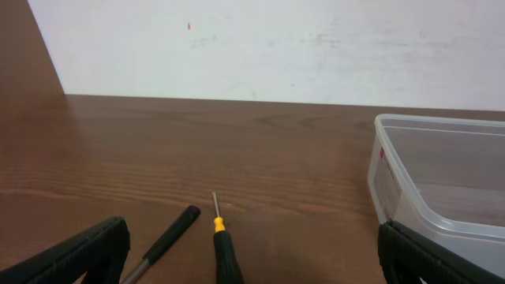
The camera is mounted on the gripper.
Q1. In the camera's picture, would you move the gripper up or down to point at the screwdriver at [230, 263]?
A1. The answer is down.

Q2. From the tips of the fingers, how far forward along the approach axis is the black handle at [190, 214]?
A2. Approx. 16.7 centimetres.

Q3. The screwdriver at [230, 263] sideways from the fingers: how far?
A3. I'd say 2.2 centimetres left.

Q4. In order to align with the black handle at [190, 214], should the arm translate left or right?
A4. I'm going with left.

